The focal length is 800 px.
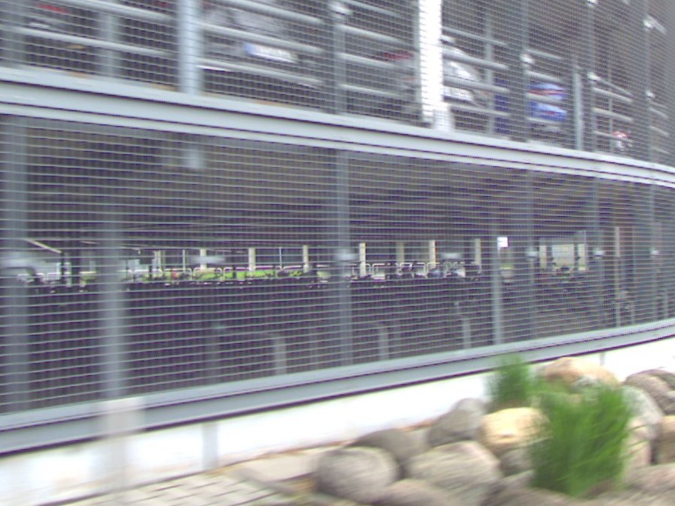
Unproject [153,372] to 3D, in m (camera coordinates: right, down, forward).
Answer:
(-2.54, 1.57, 10.80)

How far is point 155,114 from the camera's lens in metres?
4.79

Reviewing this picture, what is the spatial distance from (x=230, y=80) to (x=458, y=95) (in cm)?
232

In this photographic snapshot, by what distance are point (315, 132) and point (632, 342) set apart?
509 centimetres

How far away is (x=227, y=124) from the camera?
16.9ft

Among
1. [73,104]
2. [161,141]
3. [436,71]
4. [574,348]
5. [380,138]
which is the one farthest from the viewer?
[574,348]

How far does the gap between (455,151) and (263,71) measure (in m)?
2.05

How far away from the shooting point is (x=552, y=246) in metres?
7.85

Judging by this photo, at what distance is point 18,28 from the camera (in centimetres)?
424

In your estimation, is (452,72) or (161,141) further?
(452,72)

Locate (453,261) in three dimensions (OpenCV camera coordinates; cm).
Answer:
(96, 7, 680)

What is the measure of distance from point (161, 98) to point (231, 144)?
2.67ft

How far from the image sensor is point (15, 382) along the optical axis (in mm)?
10017

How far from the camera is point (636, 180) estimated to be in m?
9.61

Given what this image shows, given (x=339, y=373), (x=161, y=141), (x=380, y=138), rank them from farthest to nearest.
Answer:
1. (x=339, y=373)
2. (x=380, y=138)
3. (x=161, y=141)

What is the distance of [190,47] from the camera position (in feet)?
16.9

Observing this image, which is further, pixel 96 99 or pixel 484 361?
pixel 484 361

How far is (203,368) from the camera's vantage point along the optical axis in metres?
11.2

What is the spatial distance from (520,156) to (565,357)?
6.04 feet

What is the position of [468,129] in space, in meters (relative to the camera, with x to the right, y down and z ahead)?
(1.20, -1.09, 7.41)

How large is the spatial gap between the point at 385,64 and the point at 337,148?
46.7 inches

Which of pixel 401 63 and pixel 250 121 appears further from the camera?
pixel 401 63

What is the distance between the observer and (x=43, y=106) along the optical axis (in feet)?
14.1
